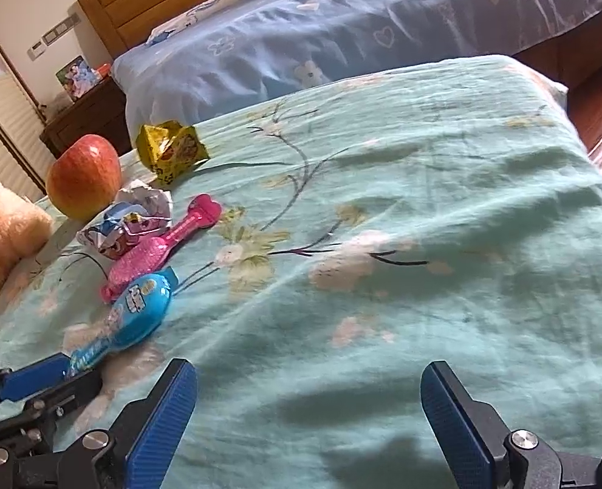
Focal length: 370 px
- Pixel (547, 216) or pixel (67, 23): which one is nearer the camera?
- Pixel (547, 216)
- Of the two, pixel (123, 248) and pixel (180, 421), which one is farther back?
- Pixel (123, 248)
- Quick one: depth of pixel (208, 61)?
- 0.476 metres
